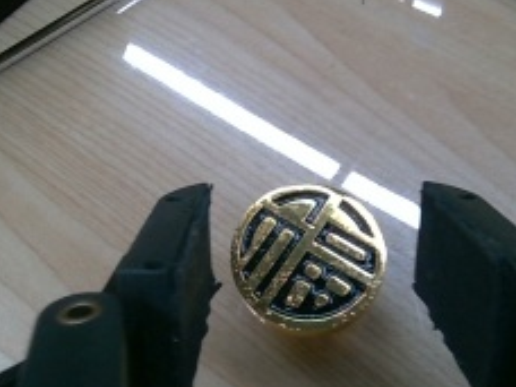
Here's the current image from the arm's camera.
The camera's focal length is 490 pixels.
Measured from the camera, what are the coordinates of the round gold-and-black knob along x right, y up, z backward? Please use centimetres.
0.8, -1.6, -10.5
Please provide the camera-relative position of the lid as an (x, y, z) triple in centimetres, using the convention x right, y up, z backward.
7.1, 4.0, -15.7
